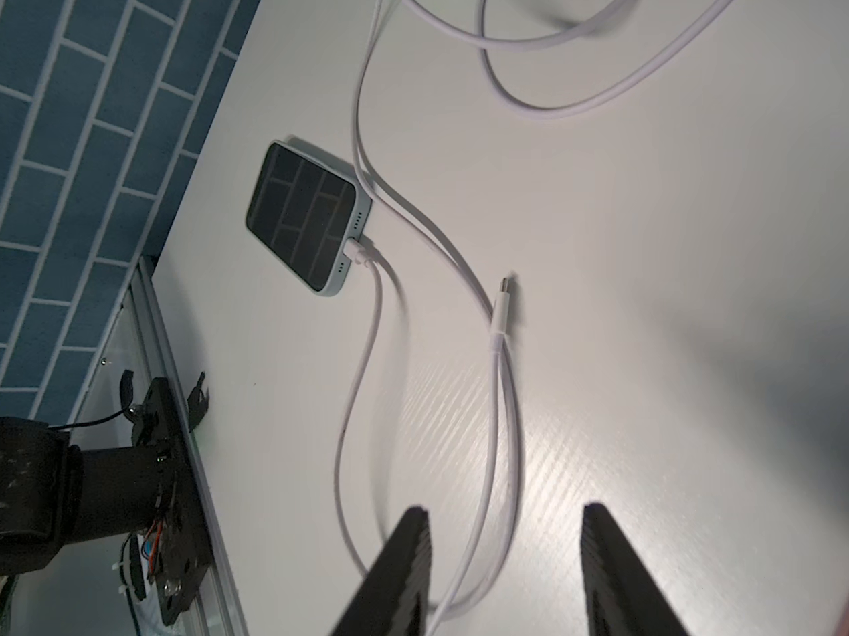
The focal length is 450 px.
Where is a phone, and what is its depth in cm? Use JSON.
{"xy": [307, 210], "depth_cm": 30.8}
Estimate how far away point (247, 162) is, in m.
0.41
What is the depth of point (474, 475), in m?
0.20
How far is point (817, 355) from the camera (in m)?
0.13
